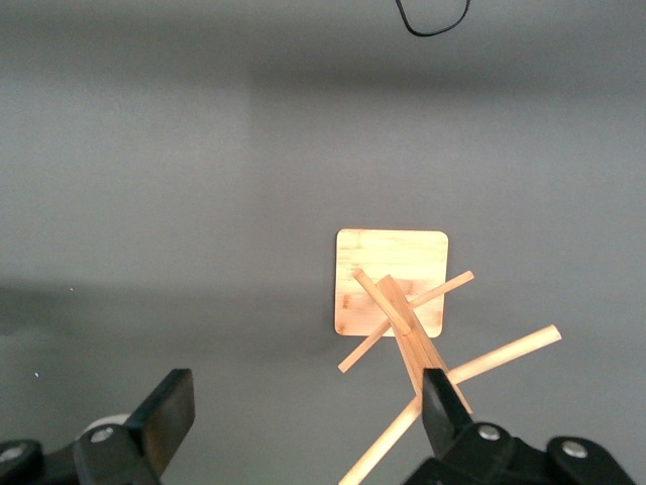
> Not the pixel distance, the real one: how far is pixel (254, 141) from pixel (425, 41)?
278 mm
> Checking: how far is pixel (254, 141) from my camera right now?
Estimated at 566 mm.
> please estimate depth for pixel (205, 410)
It's 628 mm away.
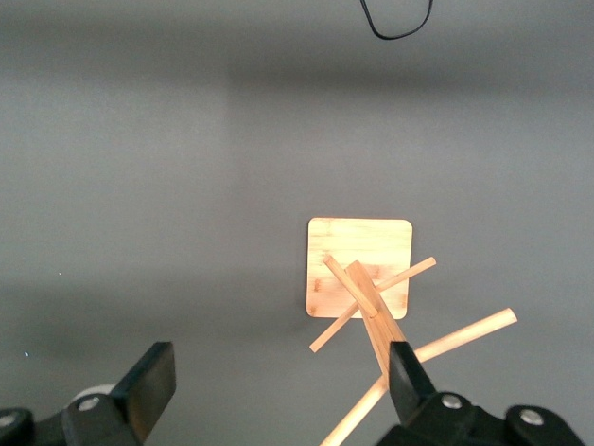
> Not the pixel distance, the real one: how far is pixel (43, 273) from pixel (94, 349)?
154 mm
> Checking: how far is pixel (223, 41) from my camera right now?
Estimated at 555 mm.
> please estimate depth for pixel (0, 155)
It's 584 mm away.
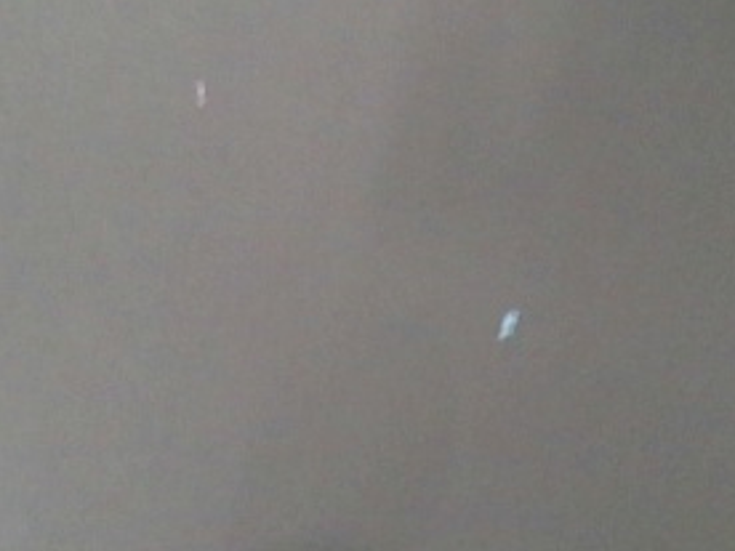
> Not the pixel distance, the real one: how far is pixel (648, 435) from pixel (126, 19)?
274 mm
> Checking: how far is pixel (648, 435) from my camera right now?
Estimated at 434 mm.
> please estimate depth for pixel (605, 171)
It's 435 mm away.
